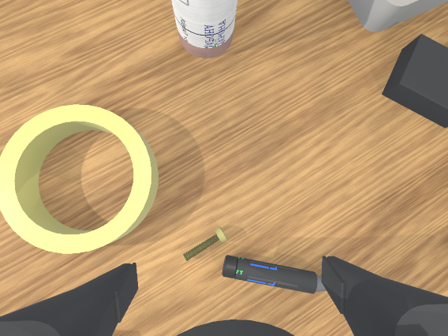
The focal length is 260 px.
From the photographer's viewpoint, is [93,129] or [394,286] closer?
[394,286]

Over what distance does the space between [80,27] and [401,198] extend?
29.5 centimetres

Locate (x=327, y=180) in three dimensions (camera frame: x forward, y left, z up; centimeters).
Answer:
(21.1, -8.4, -1.1)

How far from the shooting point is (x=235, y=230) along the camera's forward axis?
20.4 centimetres

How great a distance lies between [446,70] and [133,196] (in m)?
0.255

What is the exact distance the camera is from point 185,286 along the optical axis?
0.648 feet

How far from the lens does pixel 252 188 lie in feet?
0.683

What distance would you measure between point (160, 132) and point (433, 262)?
243 mm

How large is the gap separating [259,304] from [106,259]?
0.119 m

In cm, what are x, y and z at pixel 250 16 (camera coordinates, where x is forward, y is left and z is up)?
(22.5, -2.3, 12.9)

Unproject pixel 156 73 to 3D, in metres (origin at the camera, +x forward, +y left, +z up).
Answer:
(0.216, 0.054, 0.077)

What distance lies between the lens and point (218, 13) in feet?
0.550

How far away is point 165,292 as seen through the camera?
197 millimetres

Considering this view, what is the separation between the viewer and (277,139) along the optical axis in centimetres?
21.4

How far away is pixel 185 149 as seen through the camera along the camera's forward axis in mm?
209

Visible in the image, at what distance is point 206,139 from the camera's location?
211 millimetres

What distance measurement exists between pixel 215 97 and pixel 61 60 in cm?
12.5

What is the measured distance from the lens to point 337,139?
0.216m

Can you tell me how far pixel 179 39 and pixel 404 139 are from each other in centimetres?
20.6
